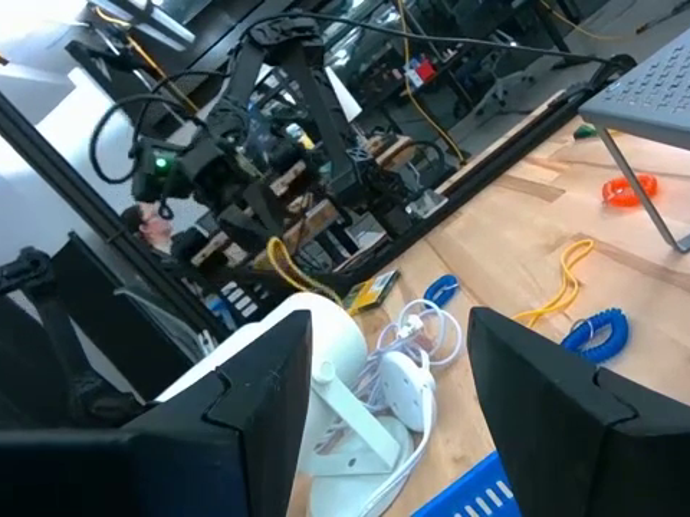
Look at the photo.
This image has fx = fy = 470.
**Question:** How far is the spot at pixel [649, 345] from me, looking through this camera, in mm? Just the number.
**Answer:** 300

**Question:** Let me know how far beyond the spot at pixel [608, 385] the spot at pixel [496, 306] sits along the viewing direction. Measure in mm. Just the number.
**Answer:** 392

**Question:** please estimate depth for the spot at pixel [410, 351]
Measure in mm. Just the number.
**Answer:** 430

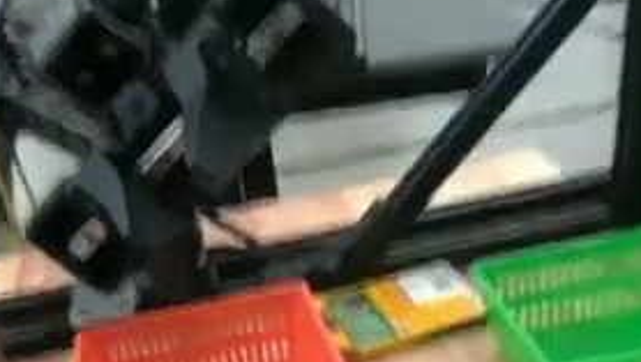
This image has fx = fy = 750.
**Question:** How far is the spot at pixel [457, 123] from me, looking through this camera, in mm? Just the number.
**Answer:** 550

**Question:** Let me know how far beyond the spot at pixel [280, 107] the spot at pixel [427, 169] sits along the viewing direction. Measure in mm. Just the number.
**Answer:** 195

**Question:** please estimate depth for the spot at pixel [307, 210]
Measure in mm. Just the number.
**Answer:** 703

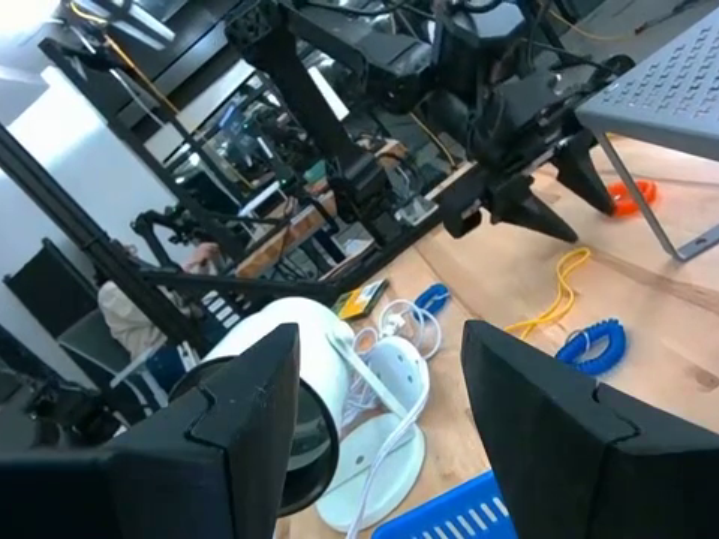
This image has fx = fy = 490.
**Question:** How far is the spot at pixel [613, 237] from me, looking through this camera, in mm? Just the number.
**Answer:** 436

**Question:** Let me know how far beyond the spot at pixel [541, 466] the spot at pixel [441, 231] sits along the viewing direction. Measure in mm. Just the number.
**Answer:** 667

**Question:** please estimate depth for the spot at pixel [447, 430]
Measure in mm. Just the number.
**Answer:** 380

